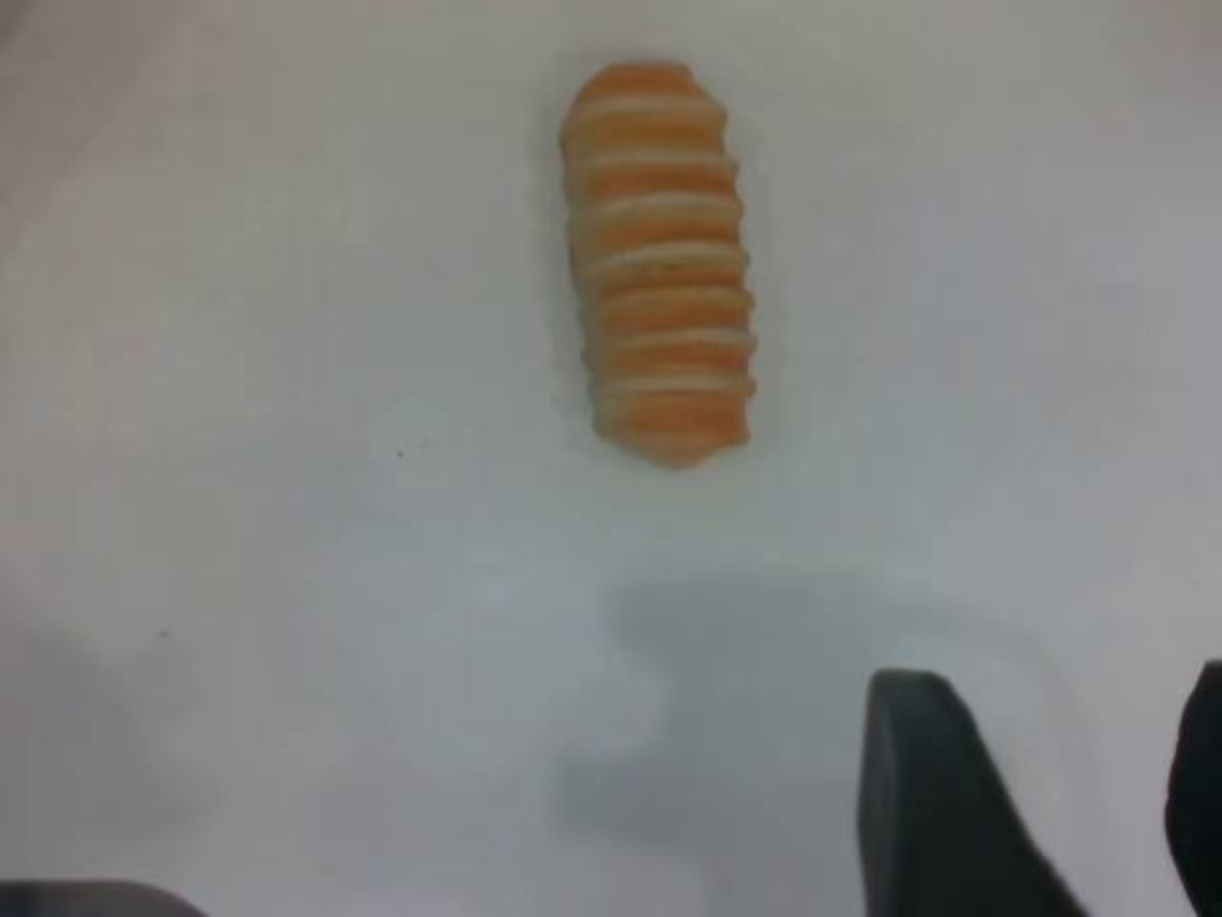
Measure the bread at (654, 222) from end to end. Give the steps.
Actual size ≈ 14.3 cm
Edges: (635, 64), (684, 464)
Size in the image = √((684 − 635)² + (464 − 64)²) = 403 px
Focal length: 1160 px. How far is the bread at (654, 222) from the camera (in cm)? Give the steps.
Depth = focal length × actual size / size in the image = 1160 × 14.3 / 403 = 41.2 cm
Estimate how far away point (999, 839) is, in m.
0.096
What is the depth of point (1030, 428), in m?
0.439
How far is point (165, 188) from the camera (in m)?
0.433
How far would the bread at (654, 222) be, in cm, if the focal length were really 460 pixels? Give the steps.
Depth = focal length × actual size / size in the image = 460 × 14.3 / 403 = 16.3 cm
